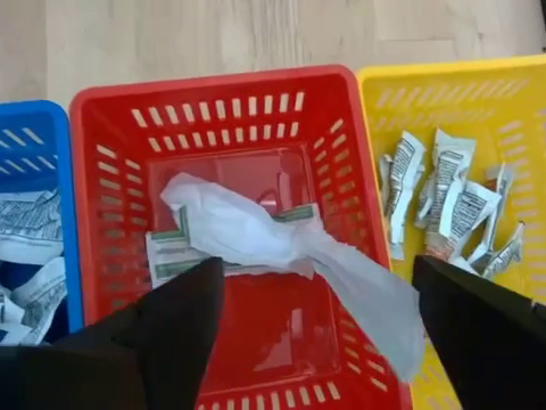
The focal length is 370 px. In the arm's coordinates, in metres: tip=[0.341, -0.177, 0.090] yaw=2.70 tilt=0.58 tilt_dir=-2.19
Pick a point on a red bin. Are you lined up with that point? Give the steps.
Red bin: at (321, 125)
Where the gripper would land: (284, 276)
Error right in the picture ≈ 0.015 m
Error up in the picture ≈ 0.072 m
Picture right, in the arm's axes = (cos(yaw), sin(yaw)) = (cos(2.70), sin(2.70)) = (-0.904, 0.427)
Picture up, in the arm's axes = (-sin(yaw), cos(yaw)) = (-0.427, -0.904)
Move = error right × picture right + error up × picture up = 0.015 × (-0.904, 0.427) + 0.072 × (-0.427, -0.904) = (-0.044, -0.059) m
Target = tip + move = (0.341, -0.177) + (-0.044, -0.059) = (0.297, -0.236) m
Length of the move = √((-0.044)² + (-0.059)²) = 0.074 m
Lined up (within 0.02 m)? 0.074 ≥ 0.02, so no
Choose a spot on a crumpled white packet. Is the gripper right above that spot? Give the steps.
Crumpled white packet: at (256, 232)
Where the gripper would land: (284, 276)
Error right in the picture ≈ -0.015 m
Error up in the picture ≈ 0.020 m
Picture right, in the arm's axes = (cos(yaw), sin(yaw)) = (cos(2.70), sin(2.70)) = (-0.904, 0.427)
Picture up, in the arm's axes = (-sin(yaw), cos(yaw)) = (-0.427, -0.904)
Move = error right × picture right + error up × picture up = -0.015 × (-0.904, 0.427) + 0.020 × (-0.427, -0.904) = (0.005, -0.024) m
Target = tip + move = (0.341, -0.177) + (0.005, -0.024) = (0.346, -0.201) m
Length of the move = √(0.005² + (-0.024)²) = 0.025 m
Lined up (within 0.02 m)? 0.025 ≥ 0.02, so no
